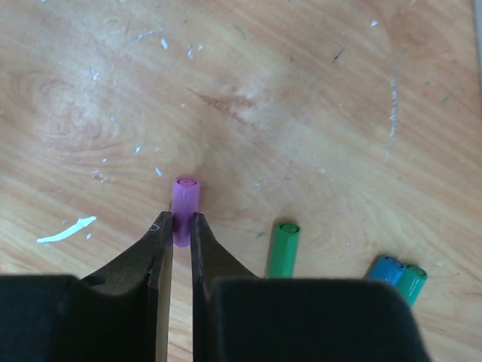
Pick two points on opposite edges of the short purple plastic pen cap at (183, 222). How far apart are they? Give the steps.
Real size ≈ 3.4 cm
Endpoints: (181, 247), (187, 177)
Size in pixels = √((187 - 181)² + (247 - 177)²) = 70 px
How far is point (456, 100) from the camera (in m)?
0.136
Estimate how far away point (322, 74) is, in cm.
13.3
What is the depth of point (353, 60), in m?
0.131
